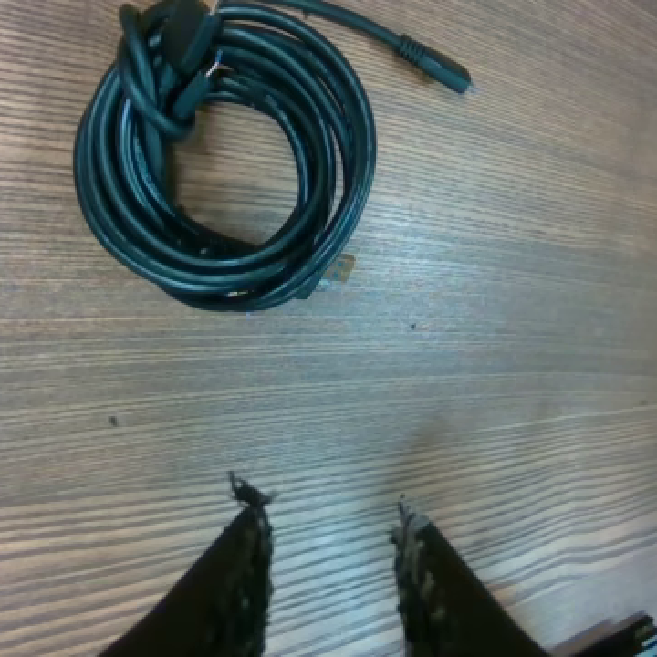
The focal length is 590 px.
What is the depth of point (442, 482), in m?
0.36
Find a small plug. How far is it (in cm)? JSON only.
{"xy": [437, 64], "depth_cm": 27.8}
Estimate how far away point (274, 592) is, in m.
0.31
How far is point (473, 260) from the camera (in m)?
0.33
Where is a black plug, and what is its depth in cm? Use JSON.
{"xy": [201, 33], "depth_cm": 18.4}
